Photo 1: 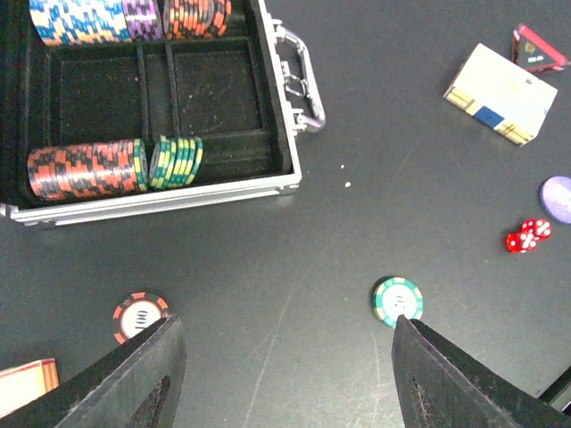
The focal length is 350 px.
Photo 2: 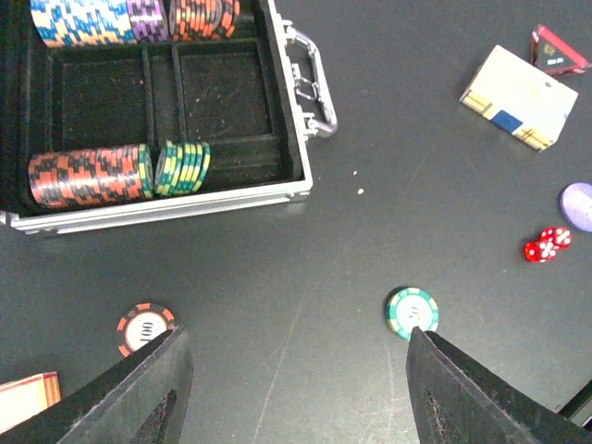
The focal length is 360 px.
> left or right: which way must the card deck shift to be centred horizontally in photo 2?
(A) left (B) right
A
